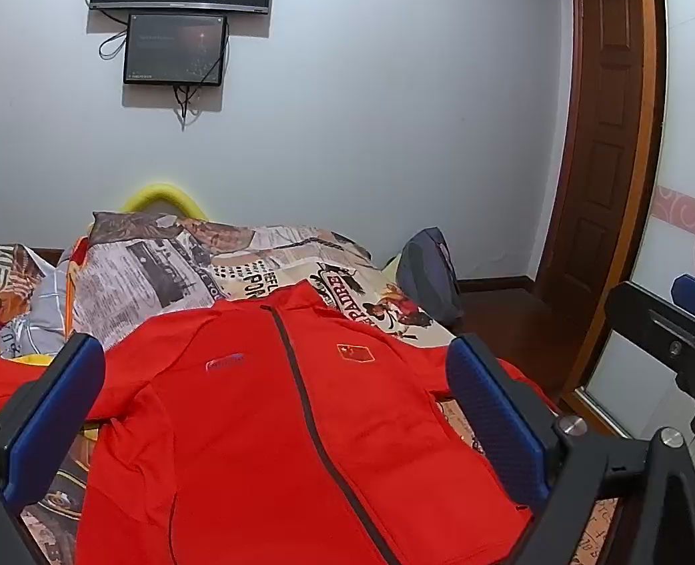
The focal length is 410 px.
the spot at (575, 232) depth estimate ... 198.5 centimetres
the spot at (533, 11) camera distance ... 171.8 centimetres
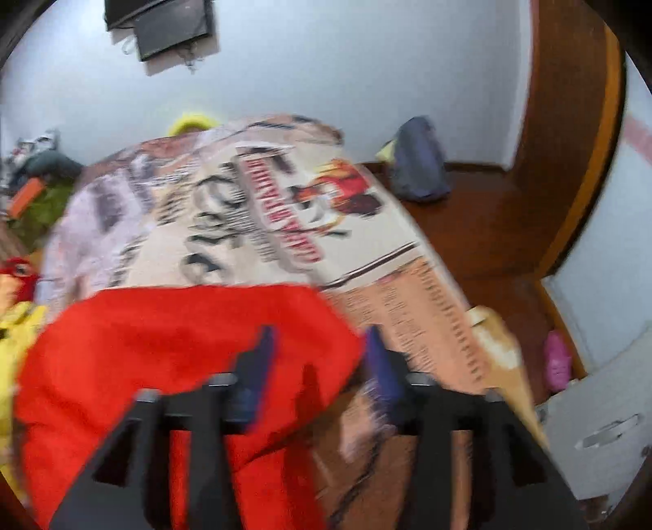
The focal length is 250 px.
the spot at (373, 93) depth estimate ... 105.8 centimetres
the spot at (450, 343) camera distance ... 19.4 centimetres
